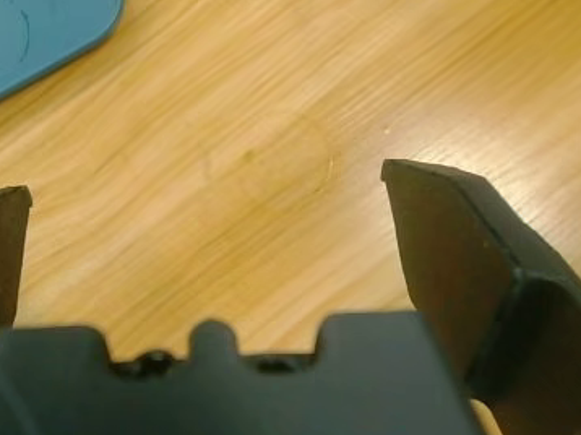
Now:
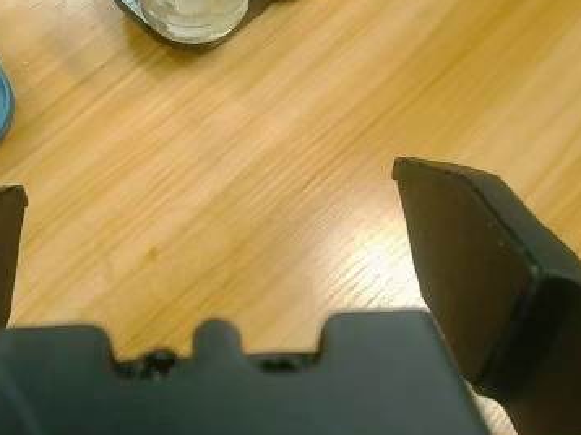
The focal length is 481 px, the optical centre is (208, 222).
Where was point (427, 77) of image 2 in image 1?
out of view
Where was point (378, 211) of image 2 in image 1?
[479, 131]
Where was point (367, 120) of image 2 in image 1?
[483, 33]
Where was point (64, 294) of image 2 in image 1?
[166, 185]
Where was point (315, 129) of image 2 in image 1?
[426, 38]
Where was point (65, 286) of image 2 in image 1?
[168, 178]
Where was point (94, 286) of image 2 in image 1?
[194, 180]
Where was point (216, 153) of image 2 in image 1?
[320, 58]
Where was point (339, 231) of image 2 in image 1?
[436, 147]
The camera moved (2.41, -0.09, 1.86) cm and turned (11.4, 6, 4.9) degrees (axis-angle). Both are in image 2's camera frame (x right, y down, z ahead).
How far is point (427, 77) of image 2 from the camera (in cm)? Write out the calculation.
Match in image 1: out of view, so can't triangulate
Depth by eye ≈ 29.8 cm
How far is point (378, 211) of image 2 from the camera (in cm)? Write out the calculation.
Match in image 1: (479, 131)
Lens distortion: small
Without the rotation = (479, 131) rotated by (-11.4, -6, -4.9) degrees = (407, 211)
Shift in x = 407 − 378 = 29 px
Pixels from centre = 407 − 208 = 199 px
Depth = (focal length × move right − pixels from centre × move ahead) ÷ shift = (481 × 2.41 − 199 × 1.86) ÷ 29 = (1159.21 − 370.14) ÷ 29 = 789.07 ÷ 29 = 27.2 cm
